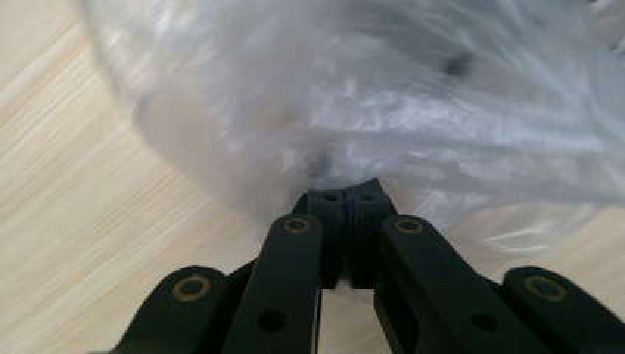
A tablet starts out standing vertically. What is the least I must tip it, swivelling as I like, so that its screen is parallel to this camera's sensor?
84°

